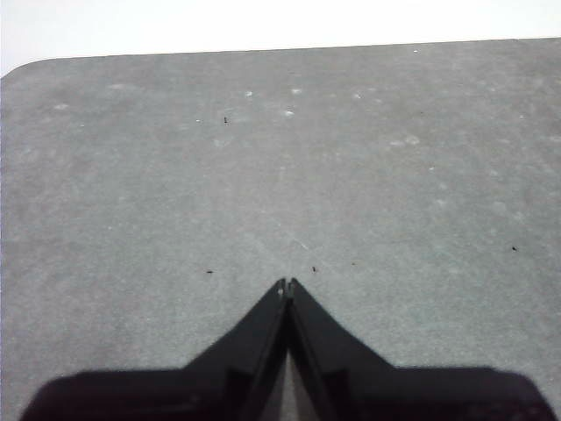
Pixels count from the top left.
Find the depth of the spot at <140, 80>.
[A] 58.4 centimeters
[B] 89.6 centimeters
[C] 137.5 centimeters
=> A
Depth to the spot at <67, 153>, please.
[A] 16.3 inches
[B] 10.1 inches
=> A
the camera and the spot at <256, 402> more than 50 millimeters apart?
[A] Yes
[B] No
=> A
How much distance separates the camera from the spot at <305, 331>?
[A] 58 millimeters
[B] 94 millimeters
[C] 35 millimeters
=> B
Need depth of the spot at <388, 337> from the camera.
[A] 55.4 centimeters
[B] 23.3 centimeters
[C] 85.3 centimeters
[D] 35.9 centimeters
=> B
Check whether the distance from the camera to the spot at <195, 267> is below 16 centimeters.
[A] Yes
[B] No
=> B
